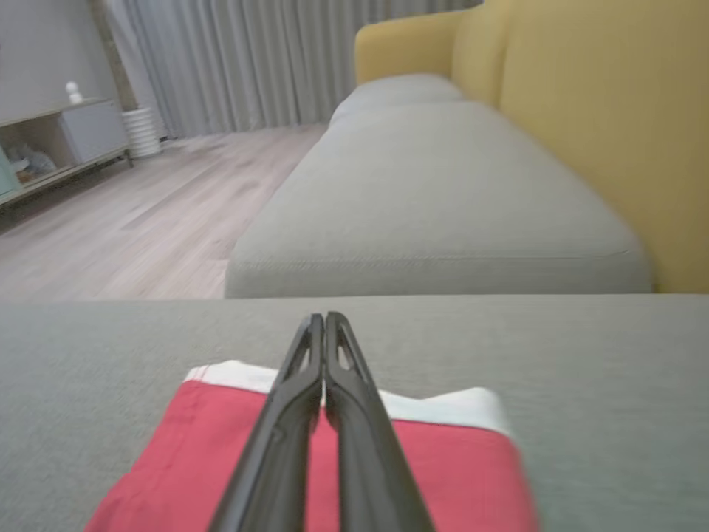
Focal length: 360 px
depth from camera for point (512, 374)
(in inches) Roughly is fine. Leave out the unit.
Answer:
9
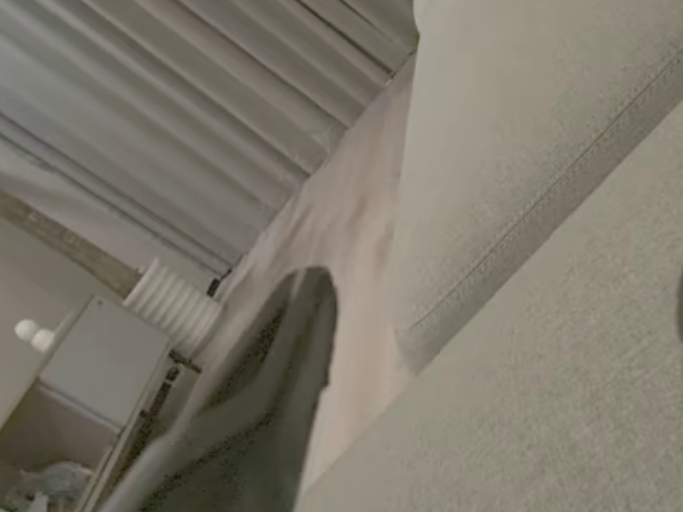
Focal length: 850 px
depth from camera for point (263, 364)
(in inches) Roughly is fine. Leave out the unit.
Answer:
4
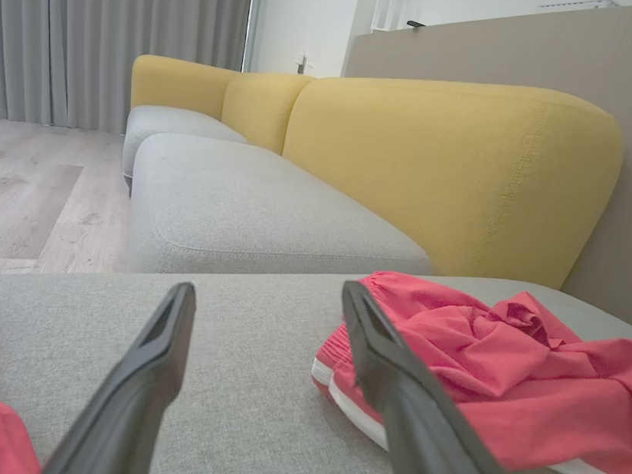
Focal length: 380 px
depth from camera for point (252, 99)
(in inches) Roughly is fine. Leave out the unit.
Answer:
79
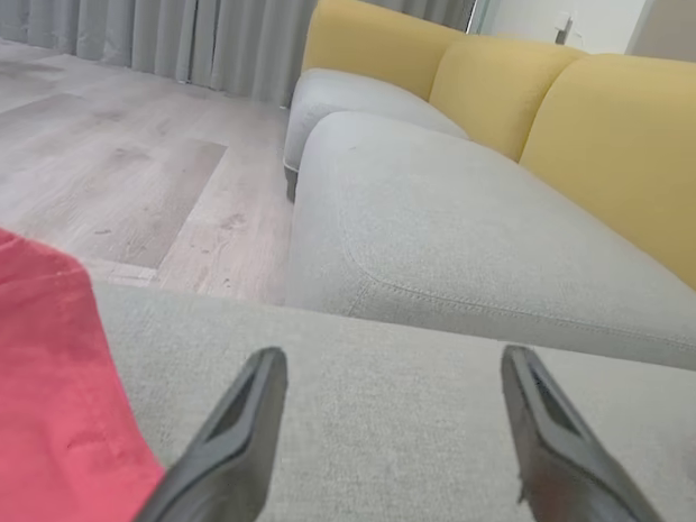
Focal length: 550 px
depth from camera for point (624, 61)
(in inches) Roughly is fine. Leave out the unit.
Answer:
51
